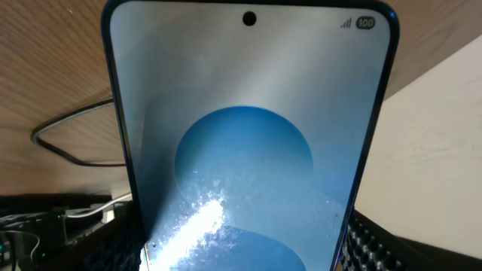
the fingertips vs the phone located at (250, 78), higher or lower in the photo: lower
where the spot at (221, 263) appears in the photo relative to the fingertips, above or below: below
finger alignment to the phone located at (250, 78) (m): 0.003 to the right, then 0.056 up
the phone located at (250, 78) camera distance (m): 0.068
